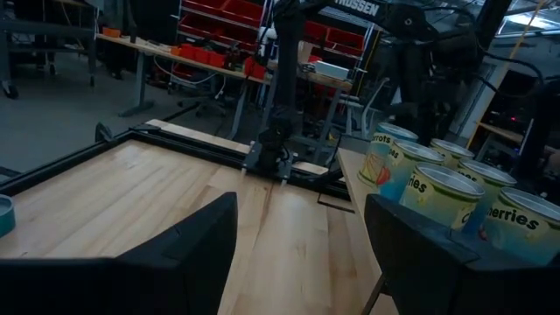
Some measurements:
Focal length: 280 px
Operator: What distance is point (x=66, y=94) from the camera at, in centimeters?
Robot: 340.8 cm
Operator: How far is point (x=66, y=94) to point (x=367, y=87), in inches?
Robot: 156.1 in
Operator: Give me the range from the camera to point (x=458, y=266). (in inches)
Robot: 2.4 in
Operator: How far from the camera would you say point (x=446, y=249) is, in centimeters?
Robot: 6.5 cm
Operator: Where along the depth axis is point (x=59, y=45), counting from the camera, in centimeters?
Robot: 372.0 cm
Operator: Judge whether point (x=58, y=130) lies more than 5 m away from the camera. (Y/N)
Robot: N
